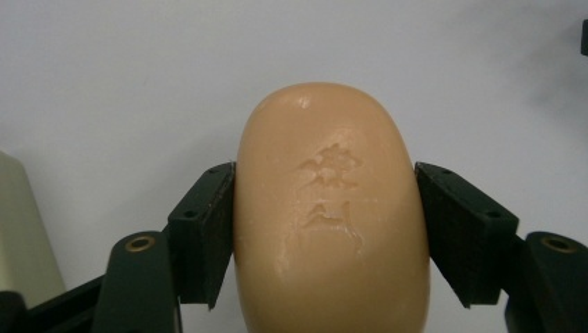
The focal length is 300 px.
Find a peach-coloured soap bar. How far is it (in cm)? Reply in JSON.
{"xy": [332, 251], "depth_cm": 7.3}
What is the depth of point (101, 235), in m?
0.154
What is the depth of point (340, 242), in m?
0.074
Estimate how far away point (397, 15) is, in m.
0.255
